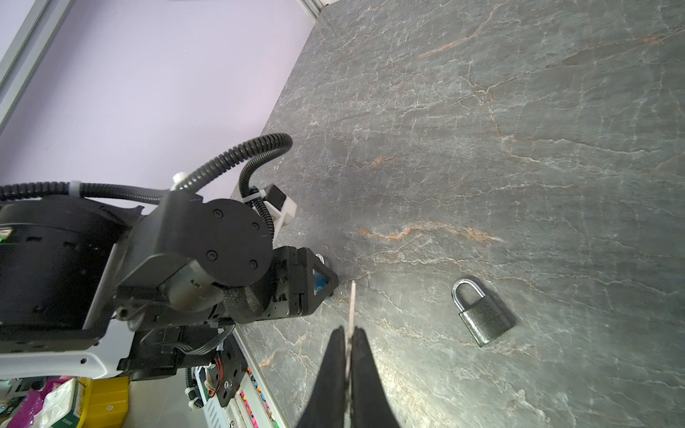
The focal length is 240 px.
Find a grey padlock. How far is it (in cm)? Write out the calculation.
Location: (483, 318)
Endpoints: (462, 319), (492, 299)
Apparent size = √((492 - 462)² + (319 - 299)²) = 36 px
Real size ≈ 3.0 cm
Depth = focal length · real size / apparent size = 240 · 3.0 / 36 = 20.0 cm
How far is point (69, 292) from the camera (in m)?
0.142
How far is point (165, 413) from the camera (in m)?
0.479
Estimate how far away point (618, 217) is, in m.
0.184
